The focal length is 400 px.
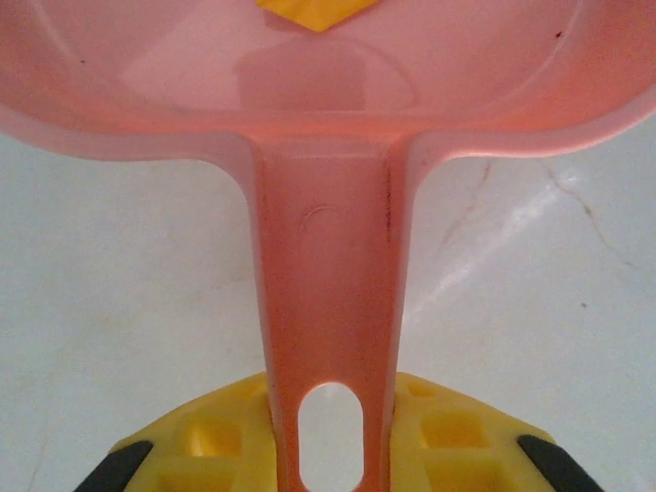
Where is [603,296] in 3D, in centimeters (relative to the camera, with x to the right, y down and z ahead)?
(8.8, 1.6, 12.8)

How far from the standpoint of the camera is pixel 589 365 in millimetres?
135

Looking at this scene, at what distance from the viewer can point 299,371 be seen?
0.072 meters

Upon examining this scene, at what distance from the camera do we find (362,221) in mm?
68

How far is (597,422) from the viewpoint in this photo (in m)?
0.142

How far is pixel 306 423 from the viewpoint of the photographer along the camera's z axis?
0.138m

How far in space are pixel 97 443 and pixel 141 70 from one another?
0.403 feet

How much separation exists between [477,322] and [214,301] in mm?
83

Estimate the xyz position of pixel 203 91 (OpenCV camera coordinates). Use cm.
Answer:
(-2.9, -3.6, 9.3)

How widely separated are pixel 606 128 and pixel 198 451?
0.087 m

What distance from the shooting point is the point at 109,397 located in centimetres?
13.2

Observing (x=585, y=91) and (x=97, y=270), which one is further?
(x=97, y=270)

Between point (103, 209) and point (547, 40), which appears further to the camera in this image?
point (103, 209)

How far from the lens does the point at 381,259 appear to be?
70mm

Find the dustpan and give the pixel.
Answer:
[328, 308]

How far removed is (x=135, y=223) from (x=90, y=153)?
0.195 ft

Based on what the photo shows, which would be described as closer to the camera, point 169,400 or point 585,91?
point 585,91

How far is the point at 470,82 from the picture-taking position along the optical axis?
0.313ft
